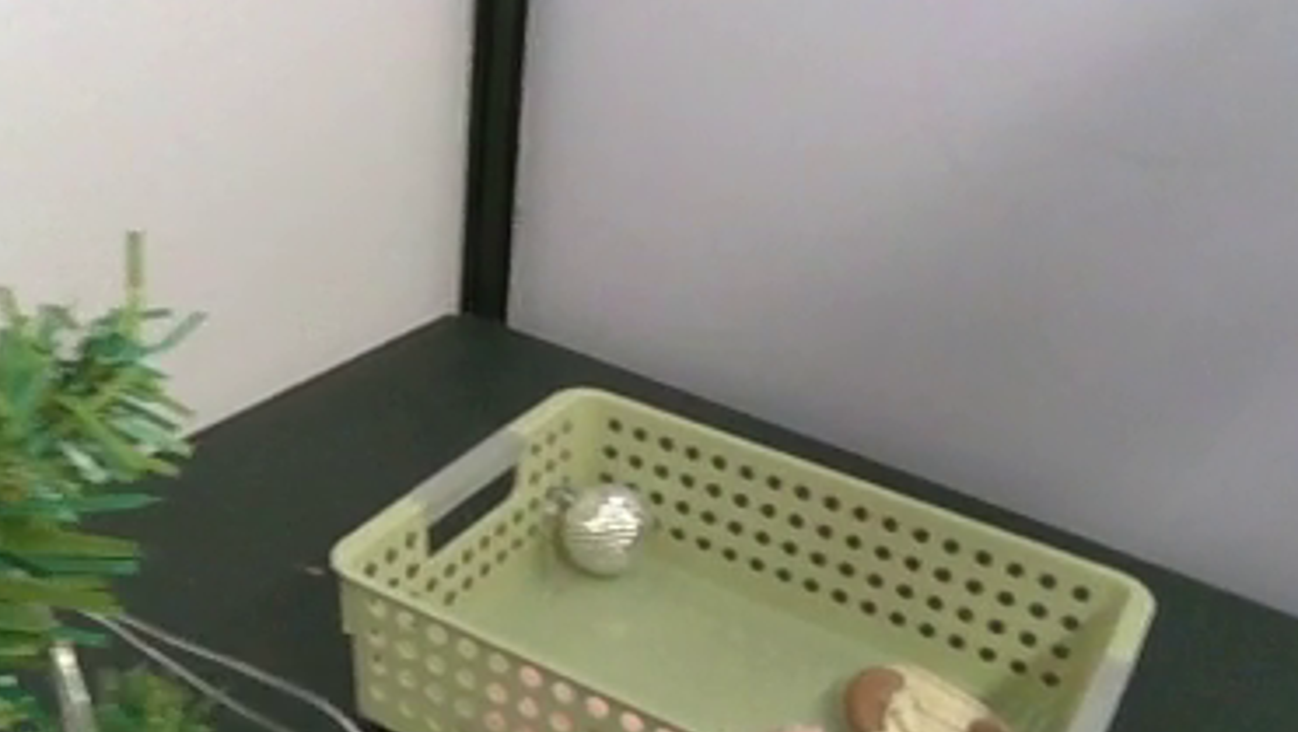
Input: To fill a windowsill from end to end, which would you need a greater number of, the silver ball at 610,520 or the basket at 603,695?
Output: the silver ball
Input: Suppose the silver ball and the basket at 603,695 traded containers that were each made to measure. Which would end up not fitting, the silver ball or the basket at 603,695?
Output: the basket
